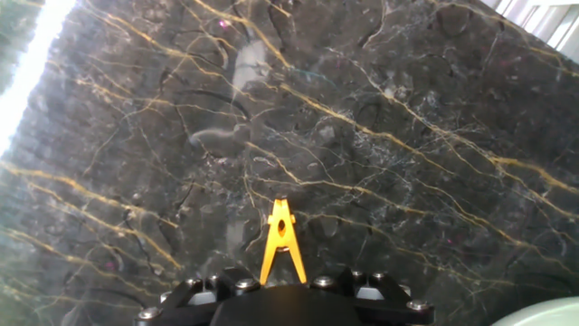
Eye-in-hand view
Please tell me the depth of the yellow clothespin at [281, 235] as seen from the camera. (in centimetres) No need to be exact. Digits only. 26
